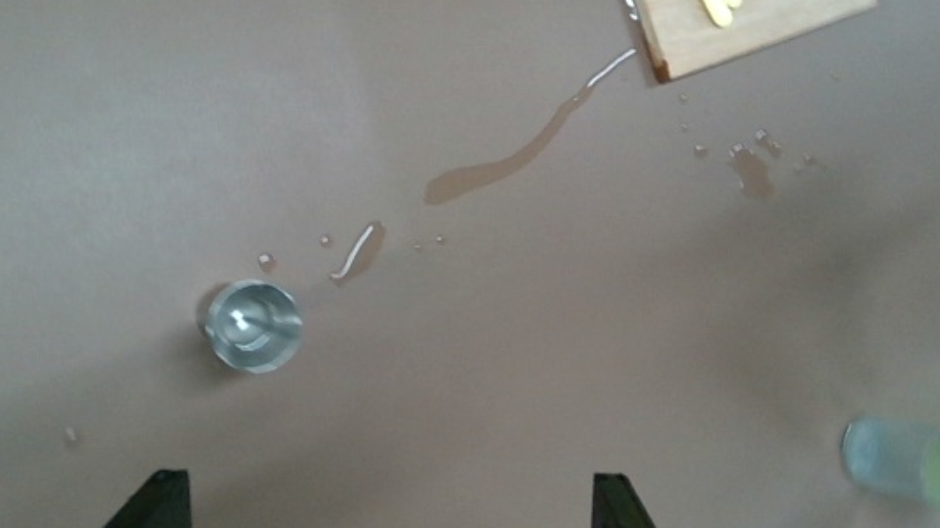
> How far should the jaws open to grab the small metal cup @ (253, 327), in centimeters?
6.0 centimeters
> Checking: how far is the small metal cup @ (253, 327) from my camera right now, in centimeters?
44.9 centimeters
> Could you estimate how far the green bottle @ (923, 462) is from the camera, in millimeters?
643 millimeters
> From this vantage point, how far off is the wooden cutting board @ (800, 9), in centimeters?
68.9 centimeters
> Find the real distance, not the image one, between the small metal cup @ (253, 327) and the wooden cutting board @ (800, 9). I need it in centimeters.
61.9 centimeters
